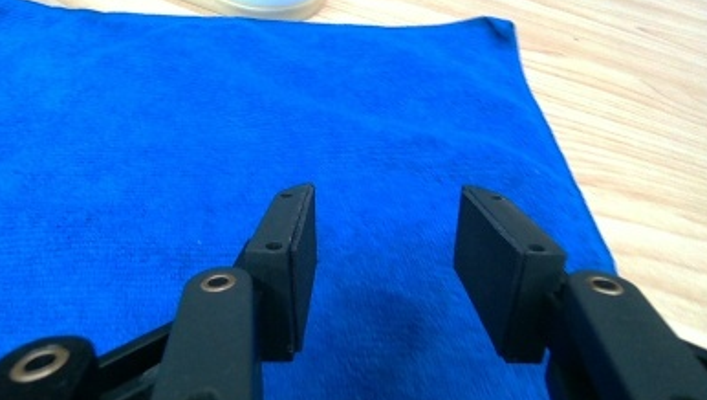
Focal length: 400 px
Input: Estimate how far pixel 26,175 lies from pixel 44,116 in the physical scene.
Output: 3.1 centimetres.
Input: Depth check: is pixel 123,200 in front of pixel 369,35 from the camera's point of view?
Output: Yes.
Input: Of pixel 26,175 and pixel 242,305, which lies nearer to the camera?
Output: Pixel 242,305.
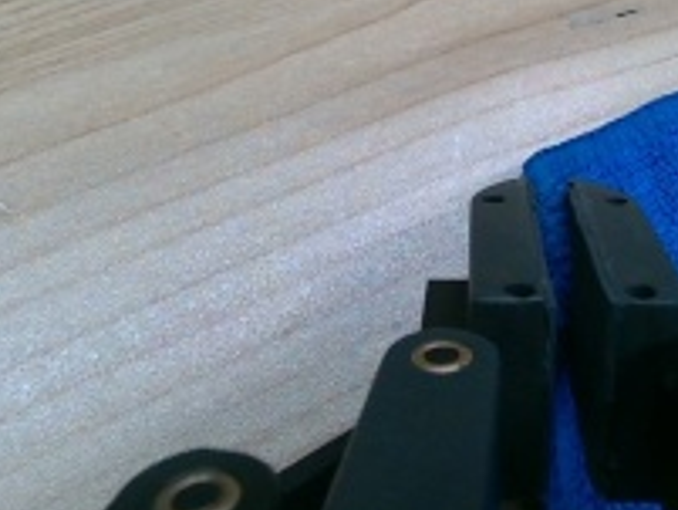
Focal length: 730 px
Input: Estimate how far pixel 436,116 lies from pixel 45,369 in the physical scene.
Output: 7.1 centimetres.
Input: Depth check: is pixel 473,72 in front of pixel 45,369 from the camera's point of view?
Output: No.
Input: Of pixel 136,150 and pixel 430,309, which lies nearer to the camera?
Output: Pixel 430,309.
